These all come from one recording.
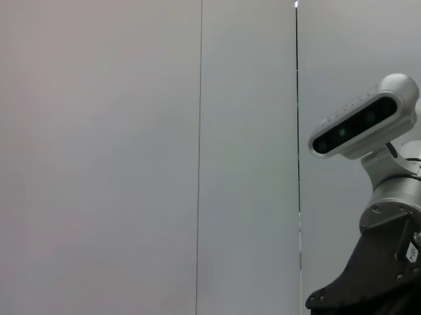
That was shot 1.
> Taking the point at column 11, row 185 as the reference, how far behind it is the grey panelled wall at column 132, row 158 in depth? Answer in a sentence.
The depth gap between the point at column 11, row 185 and the farther grey panelled wall at column 132, row 158 is 0.132 meters.
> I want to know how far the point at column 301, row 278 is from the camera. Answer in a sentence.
Along the camera's viewing axis, the point at column 301, row 278 is 0.955 meters out.
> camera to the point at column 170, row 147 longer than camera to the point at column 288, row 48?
No
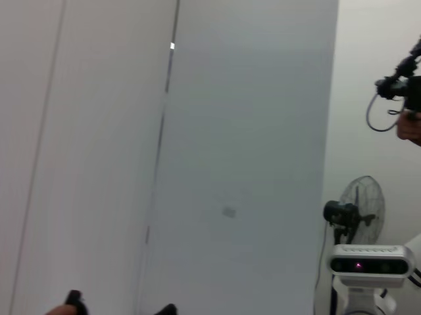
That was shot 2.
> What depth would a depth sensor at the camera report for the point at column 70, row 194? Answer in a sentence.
Along the camera's viewing axis, the point at column 70, row 194 is 0.690 meters out.
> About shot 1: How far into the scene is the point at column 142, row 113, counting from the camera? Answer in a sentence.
Seen from the camera, the point at column 142, row 113 lies at a depth of 0.590 meters.
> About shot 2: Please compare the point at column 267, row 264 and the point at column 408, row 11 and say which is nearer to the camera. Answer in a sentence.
Checking the point at column 267, row 264 against the point at column 408, row 11, the one with less depth is the point at column 267, row 264.
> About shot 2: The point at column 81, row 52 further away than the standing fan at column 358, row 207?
No
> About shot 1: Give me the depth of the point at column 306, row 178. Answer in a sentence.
Looking through the camera, the point at column 306, row 178 is about 0.984 meters away.
